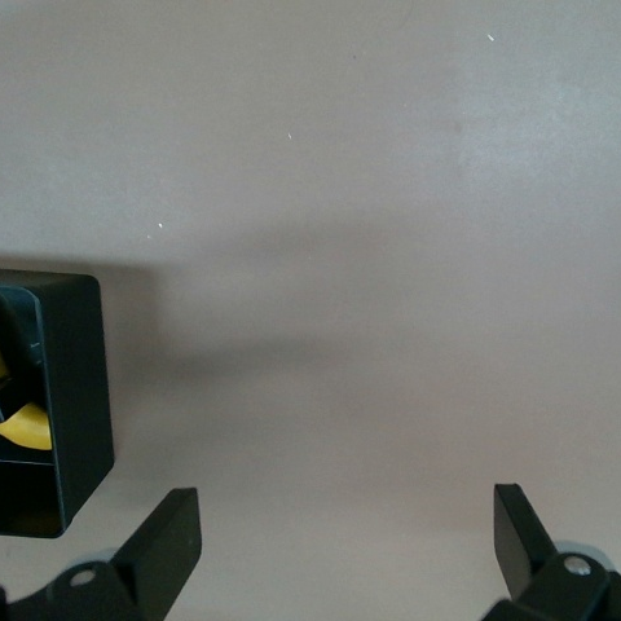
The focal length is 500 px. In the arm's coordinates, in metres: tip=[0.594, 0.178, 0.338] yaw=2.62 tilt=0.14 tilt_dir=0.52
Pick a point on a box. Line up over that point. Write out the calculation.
Box: pixel (74, 401)
Where the gripper would land: (391, 290)
Offset right in the image ≈ -0.297 m
Offset up in the image ≈ -0.093 m
Image right, in the arm's axes = (cos(yaw), sin(yaw)) = (cos(2.62), sin(2.62)) = (-0.867, 0.498)
Image up, in the arm's axes = (-sin(yaw), cos(yaw)) = (-0.498, -0.867)
Move = offset right · image right + offset up · image up = -0.297 · (-0.867, 0.498) + (-0.093) · (-0.498, -0.867) = (0.304, -0.067) m
Target = tip + move = (0.594, 0.178) + (0.304, -0.067) = (0.898, 0.111) m
Distance to move = √(0.304² + (-0.067)²) = 0.311 m
Already lined up (within 0.02 m)? 0.311 ≥ 0.02, so no
